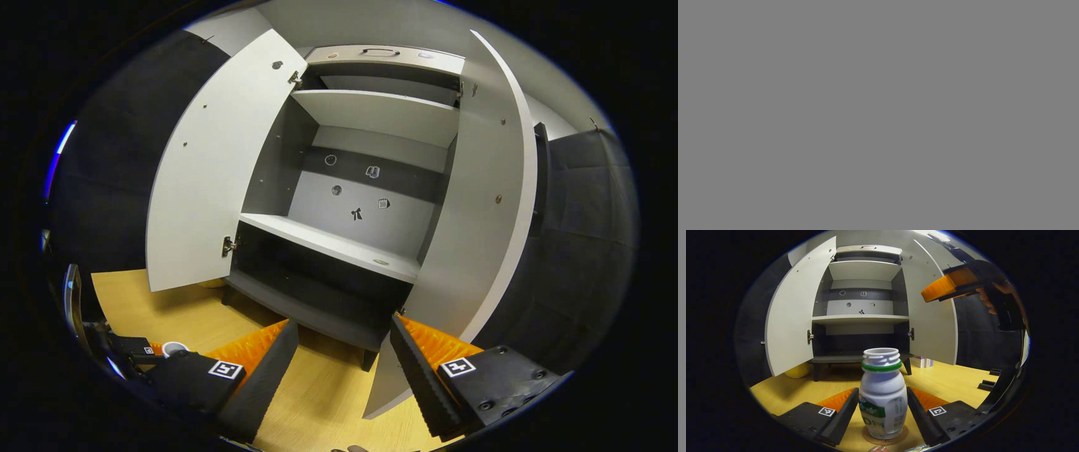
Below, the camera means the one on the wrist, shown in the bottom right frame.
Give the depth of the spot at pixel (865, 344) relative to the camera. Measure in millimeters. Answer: 682 millimeters
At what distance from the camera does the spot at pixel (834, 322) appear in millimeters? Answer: 478 millimeters
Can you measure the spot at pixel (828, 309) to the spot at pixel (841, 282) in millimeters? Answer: 279 millimeters
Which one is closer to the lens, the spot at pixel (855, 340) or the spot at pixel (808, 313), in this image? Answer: the spot at pixel (808, 313)
